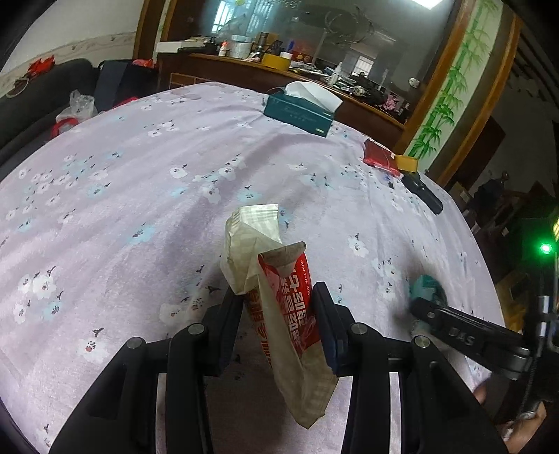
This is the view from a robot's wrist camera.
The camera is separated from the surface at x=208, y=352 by 6.6 cm.
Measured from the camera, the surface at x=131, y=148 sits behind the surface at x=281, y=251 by 10.9 cm.
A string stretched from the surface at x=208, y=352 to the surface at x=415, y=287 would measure 21.9 cm.
